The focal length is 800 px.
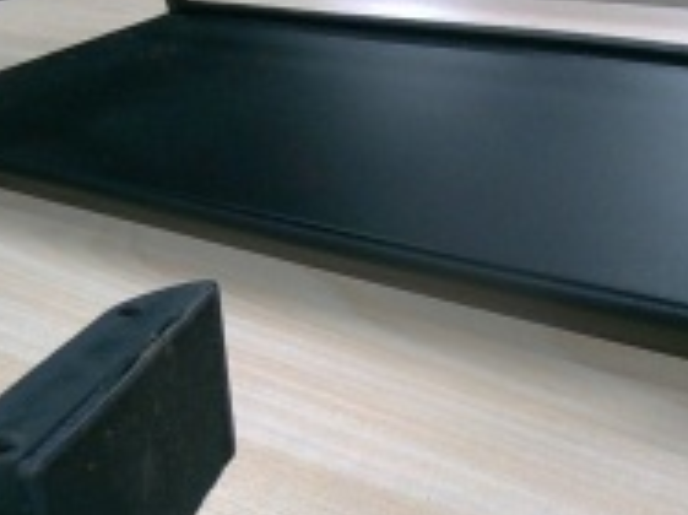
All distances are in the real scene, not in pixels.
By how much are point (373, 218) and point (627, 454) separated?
117 mm

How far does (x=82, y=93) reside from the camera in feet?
1.286

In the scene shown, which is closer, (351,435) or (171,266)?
(351,435)

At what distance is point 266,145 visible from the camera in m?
0.319

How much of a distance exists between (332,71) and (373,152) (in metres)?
0.096

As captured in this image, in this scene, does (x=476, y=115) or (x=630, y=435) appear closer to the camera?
(x=630, y=435)

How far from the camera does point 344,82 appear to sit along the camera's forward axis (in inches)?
14.58

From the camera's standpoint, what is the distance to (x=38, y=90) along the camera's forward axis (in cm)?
39.9

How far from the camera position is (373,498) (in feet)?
0.583

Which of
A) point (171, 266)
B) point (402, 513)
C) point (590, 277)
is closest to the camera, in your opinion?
point (402, 513)

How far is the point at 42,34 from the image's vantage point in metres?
0.531

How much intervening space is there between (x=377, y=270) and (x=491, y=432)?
7.3cm

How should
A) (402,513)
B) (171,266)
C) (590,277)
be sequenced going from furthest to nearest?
(171,266), (590,277), (402,513)

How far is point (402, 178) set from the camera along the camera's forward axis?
0.282 meters

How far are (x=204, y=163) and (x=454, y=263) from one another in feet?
0.394

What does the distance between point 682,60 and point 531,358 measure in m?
0.209

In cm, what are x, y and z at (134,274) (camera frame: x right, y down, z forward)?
(-6.5, 0.5, 27.3)

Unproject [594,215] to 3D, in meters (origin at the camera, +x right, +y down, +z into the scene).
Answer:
(0.079, -0.013, 0.244)

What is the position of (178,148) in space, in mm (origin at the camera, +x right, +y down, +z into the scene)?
(-62, -42, 326)

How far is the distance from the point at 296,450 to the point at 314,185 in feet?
0.385

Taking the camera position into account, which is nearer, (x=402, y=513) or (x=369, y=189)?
(x=402, y=513)

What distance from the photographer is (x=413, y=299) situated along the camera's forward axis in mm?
237

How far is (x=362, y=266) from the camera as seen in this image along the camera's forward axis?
0.249 m
